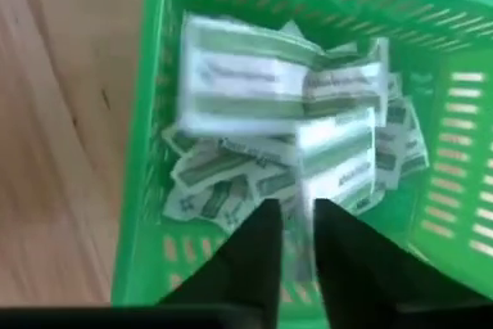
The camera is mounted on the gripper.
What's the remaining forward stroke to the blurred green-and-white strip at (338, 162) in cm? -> 4.8 centimetres in the pointing direction.
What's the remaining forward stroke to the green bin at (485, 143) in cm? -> Around 7.0 centimetres to go.
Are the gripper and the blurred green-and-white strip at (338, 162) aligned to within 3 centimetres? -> yes
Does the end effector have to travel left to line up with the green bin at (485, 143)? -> no
